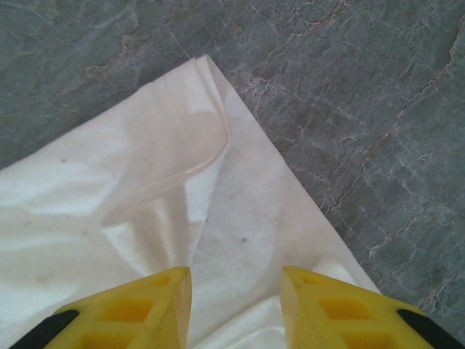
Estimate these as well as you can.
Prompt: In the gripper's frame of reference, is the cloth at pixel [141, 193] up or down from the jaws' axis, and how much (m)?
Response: Up: 0.003 m.

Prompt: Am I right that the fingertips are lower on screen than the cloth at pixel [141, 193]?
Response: Yes.

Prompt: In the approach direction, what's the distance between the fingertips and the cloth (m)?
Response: ~0.050 m.

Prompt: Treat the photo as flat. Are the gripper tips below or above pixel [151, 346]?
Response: Above.

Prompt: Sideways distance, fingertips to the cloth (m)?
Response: Left: 0.046 m.

